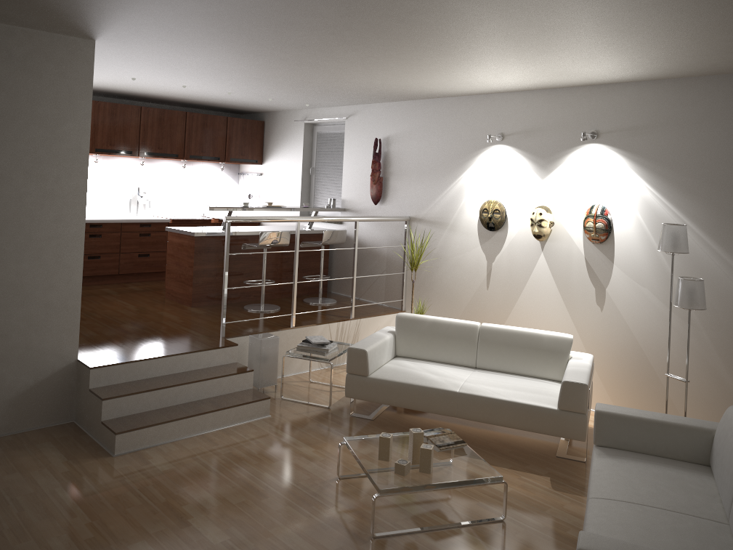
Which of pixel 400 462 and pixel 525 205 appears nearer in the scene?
pixel 400 462

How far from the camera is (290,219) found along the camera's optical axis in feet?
19.6

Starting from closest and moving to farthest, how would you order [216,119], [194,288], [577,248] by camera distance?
[577,248] → [194,288] → [216,119]

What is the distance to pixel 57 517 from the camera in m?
3.61

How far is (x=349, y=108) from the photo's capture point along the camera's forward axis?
7697 millimetres

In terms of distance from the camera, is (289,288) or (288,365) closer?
(288,365)

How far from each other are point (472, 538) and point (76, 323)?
10.2 feet

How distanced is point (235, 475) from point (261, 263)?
346 centimetres

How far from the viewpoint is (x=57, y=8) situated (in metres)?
3.60

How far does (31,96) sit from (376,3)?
263cm

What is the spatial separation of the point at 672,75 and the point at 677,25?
1.56m

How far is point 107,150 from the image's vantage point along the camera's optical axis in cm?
760

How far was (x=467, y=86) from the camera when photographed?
5.74 meters

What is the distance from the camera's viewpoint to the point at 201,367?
5273 mm

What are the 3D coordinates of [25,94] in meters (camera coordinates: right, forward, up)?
(-2.36, 4.26, 1.23)

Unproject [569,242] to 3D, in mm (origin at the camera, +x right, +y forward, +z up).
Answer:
(1808, 5677, 292)

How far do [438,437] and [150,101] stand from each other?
6.27 metres

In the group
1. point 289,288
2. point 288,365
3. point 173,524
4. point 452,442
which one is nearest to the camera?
point 173,524

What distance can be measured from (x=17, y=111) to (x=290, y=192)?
4627 mm

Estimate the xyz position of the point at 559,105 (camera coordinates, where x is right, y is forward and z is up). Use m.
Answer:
(1.76, 5.62, 1.53)

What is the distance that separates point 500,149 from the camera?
20.1 feet

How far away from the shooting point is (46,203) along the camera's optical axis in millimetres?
4485
